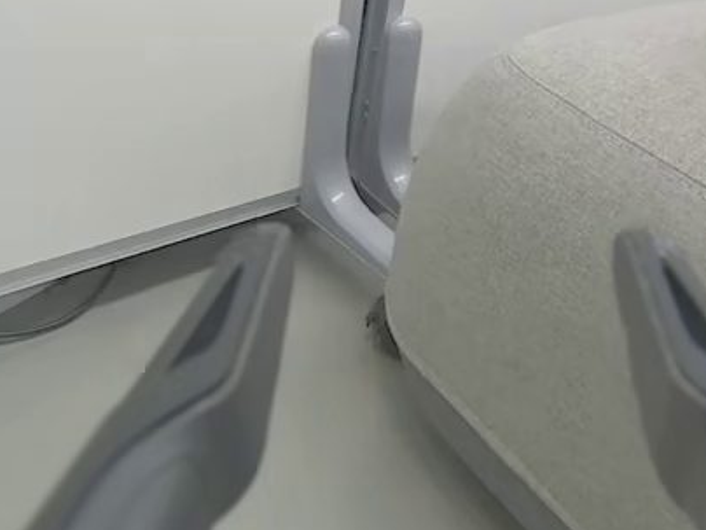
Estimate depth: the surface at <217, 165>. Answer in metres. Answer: ~0.753 m.
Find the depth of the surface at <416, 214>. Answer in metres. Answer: ~0.566 m.
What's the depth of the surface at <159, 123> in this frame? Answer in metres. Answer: ~0.694 m.
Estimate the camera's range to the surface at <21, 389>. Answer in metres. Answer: ~0.709 m.
